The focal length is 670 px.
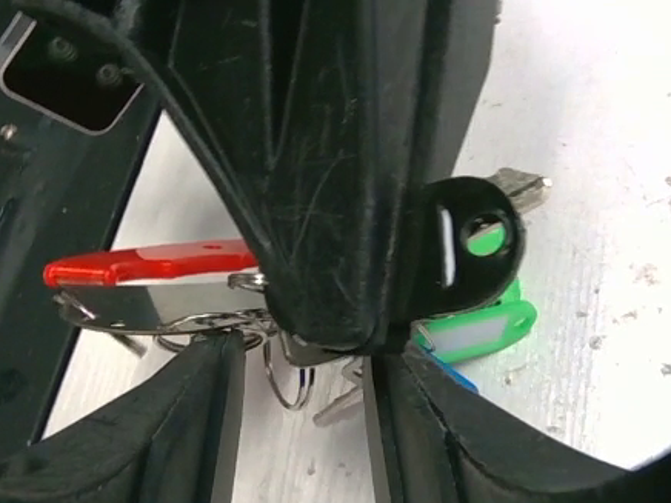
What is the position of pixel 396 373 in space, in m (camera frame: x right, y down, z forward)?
(0.010, 0.021, 0.114)

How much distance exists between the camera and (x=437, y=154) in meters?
0.118

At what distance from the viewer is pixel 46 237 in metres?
0.302

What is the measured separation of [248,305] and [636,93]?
191 millimetres

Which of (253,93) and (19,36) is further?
(19,36)

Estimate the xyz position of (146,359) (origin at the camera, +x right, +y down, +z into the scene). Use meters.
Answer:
(-0.075, 0.043, 0.264)

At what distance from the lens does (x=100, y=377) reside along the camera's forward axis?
26.5cm

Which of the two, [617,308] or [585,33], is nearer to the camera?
[617,308]

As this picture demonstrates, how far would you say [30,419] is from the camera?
0.868 feet

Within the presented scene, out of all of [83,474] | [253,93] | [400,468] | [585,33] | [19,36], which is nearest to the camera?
[83,474]

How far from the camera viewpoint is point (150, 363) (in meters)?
0.263

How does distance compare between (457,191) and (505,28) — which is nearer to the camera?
(457,191)

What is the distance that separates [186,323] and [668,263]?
0.548 ft

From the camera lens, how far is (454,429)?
86 mm

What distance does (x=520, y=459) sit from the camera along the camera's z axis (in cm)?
7.6

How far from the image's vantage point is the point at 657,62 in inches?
10.59

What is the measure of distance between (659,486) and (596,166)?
240mm

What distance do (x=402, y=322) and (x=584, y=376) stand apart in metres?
0.139

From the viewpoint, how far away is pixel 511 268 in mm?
99

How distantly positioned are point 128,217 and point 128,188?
0.053 feet

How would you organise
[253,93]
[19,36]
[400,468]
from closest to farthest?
[400,468] < [253,93] < [19,36]

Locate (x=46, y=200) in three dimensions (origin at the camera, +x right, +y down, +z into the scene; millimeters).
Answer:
(-136, -24, 311)

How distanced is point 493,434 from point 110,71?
0.589ft
